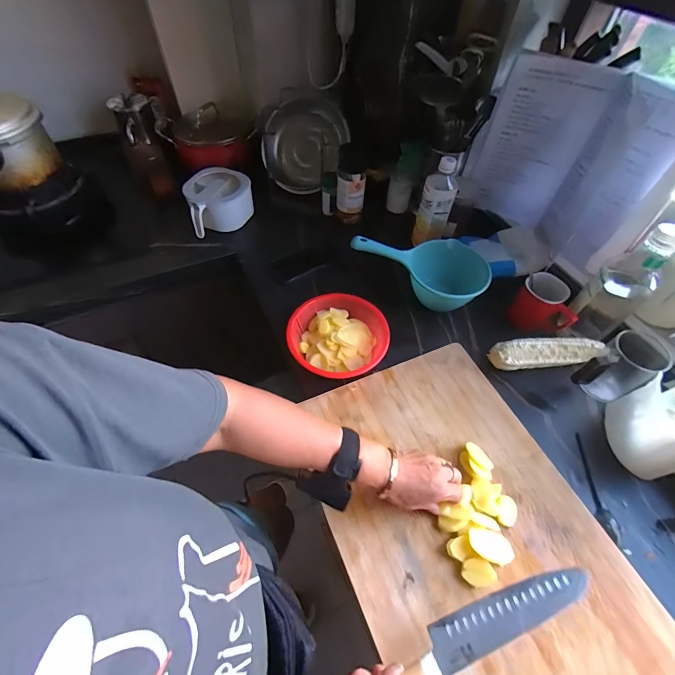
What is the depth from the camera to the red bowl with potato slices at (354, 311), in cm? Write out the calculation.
Opposite edges: (285, 336), (390, 336)
True size across the view ≈ 18.9 cm
Apparent size = 390 − 285 = 105 px
Focal length ≈ 350 px
Distance = focal length × true size / apparent size = 350 × 18.9 / 105 = 63.0 cm
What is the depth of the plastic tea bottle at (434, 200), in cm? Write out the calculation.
Opposite edges: (449, 155), (426, 241)
True size across the view ≈ 18.6 cm
Apparent size = √((449 − 426)² + (241 − 155)²) = 89 px
Distance = focal length × true size / apparent size = 350 × 18.6 / 89 = 73.1 cm
